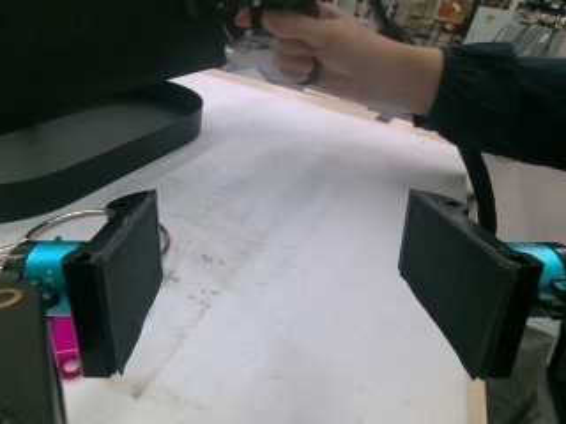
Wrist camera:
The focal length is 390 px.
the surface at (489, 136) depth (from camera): 37.1 centimeters
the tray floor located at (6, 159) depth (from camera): 30.5 centimeters
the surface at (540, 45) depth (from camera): 251.4 centimeters
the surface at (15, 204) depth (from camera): 23.8 centimeters
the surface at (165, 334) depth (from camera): 19.7 centimeters
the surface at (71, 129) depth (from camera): 37.2 centimeters
